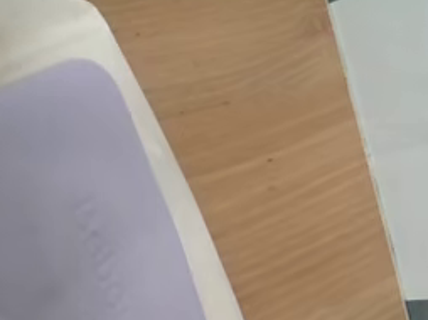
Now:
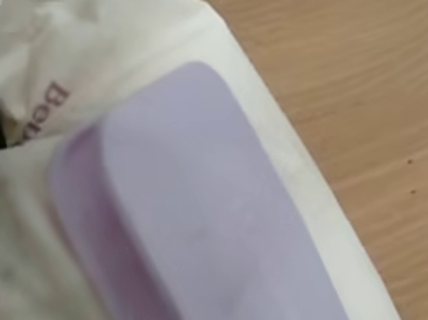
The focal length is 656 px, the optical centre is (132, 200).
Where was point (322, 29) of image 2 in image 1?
[198, 28]
